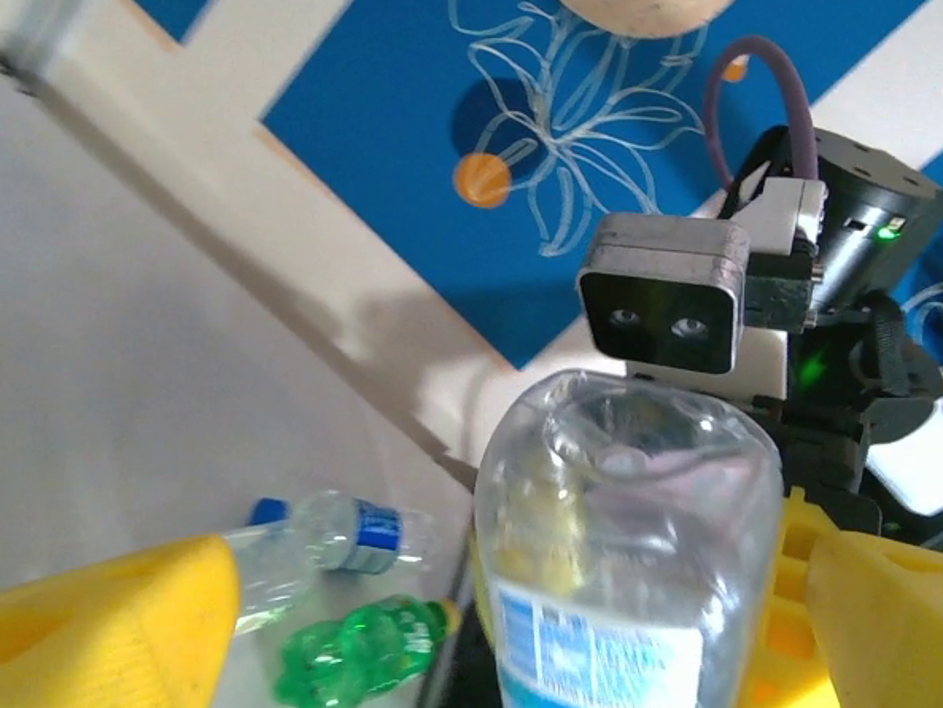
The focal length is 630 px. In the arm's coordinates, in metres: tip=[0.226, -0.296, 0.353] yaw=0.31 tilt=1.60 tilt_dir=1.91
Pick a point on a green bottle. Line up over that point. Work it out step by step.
Green bottle: pixel (358, 653)
Spot straight below the gripper: below the picture
Offset right in the picture ≈ 0.116 m
Offset up in the picture ≈ 0.220 m
Picture right, in the arm's axes = (cos(yaw), sin(yaw)) = (cos(0.31), sin(0.31)) = (0.952, 0.305)
Picture up, in the arm's axes = (-sin(yaw), cos(yaw)) = (-0.305, 0.952)
Move = offset right · picture right + offset up · picture up = 0.116 · (0.952, 0.305) + 0.220 · (-0.305, 0.952) = (0.043, 0.245) m
New position = tip + move = (0.226, -0.296) + (0.043, 0.245) = (0.269, -0.051) m
Distance to move = √(0.043² + 0.245²) = 0.249 m
Already lined up (within 0.02 m)? 0.249 ≥ 0.02, so no
